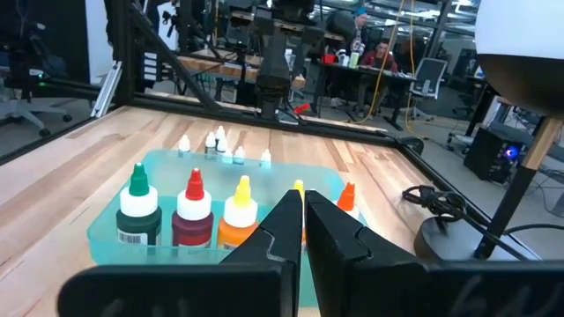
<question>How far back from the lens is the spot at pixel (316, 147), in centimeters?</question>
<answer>About 69.6 cm from the camera.</answer>
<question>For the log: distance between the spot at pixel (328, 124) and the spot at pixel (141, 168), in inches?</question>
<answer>Somewhere around 26.0 in.</answer>
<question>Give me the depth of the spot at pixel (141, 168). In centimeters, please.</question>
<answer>Around 22.5 cm.</answer>
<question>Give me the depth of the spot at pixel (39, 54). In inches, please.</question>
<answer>Maybe 28.5 in.</answer>
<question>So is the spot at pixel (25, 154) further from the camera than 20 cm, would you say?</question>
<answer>yes</answer>
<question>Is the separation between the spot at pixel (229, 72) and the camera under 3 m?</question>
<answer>yes</answer>
